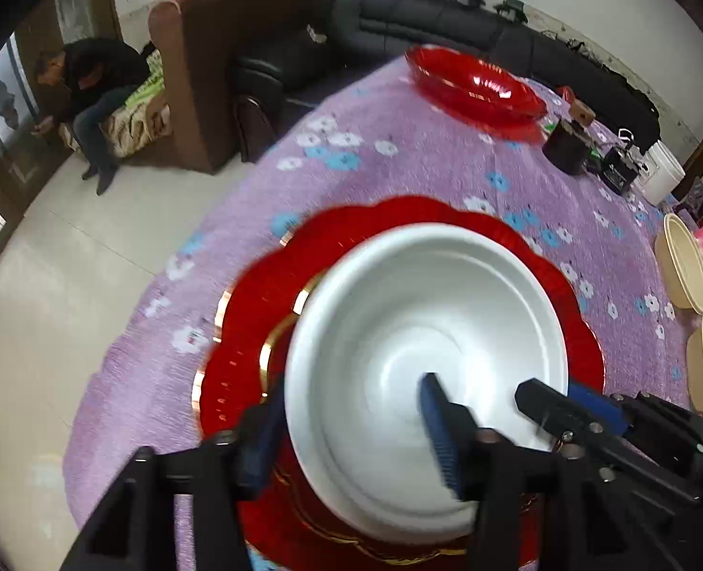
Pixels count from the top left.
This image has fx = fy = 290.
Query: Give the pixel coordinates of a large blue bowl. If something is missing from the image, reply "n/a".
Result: n/a
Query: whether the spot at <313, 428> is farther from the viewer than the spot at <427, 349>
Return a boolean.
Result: false
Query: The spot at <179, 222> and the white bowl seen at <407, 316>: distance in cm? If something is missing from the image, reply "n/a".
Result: 130.2
